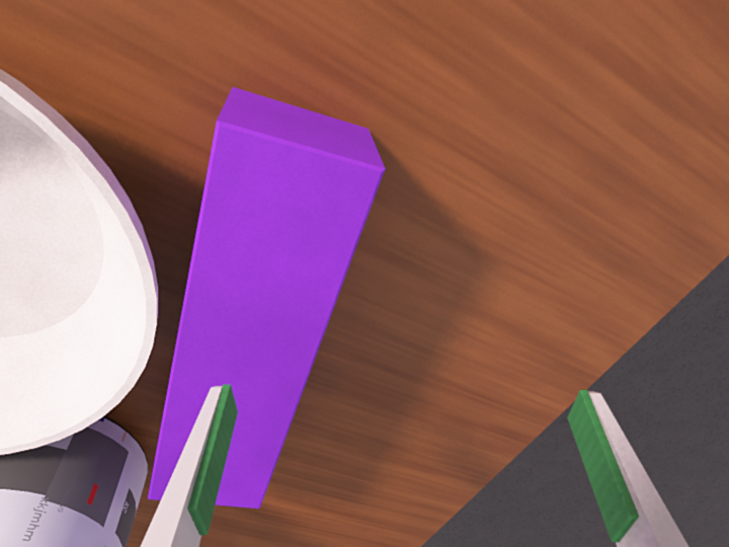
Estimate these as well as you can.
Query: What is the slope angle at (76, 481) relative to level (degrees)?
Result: About 90°.
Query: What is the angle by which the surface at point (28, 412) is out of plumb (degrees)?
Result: About 26°.
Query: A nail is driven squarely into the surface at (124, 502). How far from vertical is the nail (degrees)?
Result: About 90°.
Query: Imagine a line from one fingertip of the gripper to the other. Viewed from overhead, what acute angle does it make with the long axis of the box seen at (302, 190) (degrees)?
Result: About 72°.
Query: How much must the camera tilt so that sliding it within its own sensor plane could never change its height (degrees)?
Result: About 33°.
